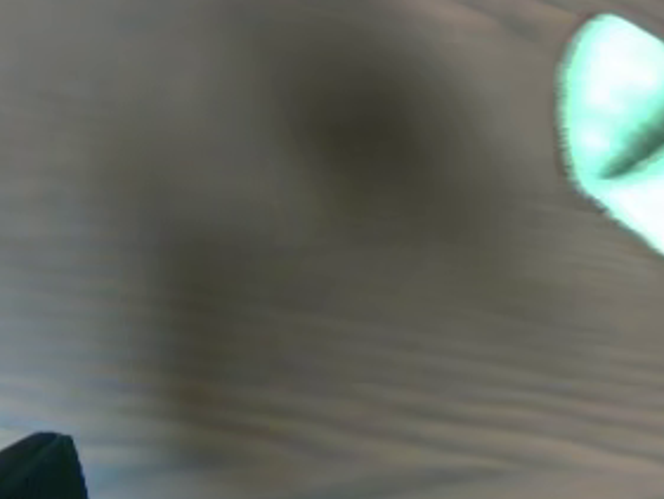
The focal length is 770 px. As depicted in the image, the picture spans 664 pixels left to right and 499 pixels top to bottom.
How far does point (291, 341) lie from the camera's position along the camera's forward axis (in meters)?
0.274

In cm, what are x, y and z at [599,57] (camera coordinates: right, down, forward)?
(12.0, -8.6, 32.9)

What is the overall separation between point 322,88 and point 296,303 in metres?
0.084

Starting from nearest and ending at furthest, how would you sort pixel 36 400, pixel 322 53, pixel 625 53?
pixel 36 400 < pixel 322 53 < pixel 625 53

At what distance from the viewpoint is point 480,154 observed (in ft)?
1.008

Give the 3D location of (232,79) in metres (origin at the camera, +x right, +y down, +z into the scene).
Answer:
(-0.036, -0.063, 0.289)

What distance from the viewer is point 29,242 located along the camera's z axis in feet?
0.857

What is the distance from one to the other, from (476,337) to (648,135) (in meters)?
0.126

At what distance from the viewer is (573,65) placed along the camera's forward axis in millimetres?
327

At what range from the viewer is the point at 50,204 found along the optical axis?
0.870ft

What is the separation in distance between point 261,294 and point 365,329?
0.129 ft

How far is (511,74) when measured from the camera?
31.9 cm

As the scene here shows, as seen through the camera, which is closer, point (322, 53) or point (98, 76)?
point (98, 76)

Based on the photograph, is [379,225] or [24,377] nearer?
[24,377]

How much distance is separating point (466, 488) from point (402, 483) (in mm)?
24

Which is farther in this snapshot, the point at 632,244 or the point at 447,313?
the point at 632,244

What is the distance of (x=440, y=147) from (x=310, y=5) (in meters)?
0.076

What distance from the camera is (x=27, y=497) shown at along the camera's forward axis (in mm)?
91

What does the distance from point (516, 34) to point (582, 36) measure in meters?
0.034

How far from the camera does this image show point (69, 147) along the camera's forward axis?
0.270 metres

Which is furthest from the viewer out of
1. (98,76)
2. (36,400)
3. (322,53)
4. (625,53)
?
(625,53)

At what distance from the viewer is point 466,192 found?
30.2cm

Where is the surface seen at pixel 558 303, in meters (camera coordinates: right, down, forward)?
(0.091, 0.022, 0.301)
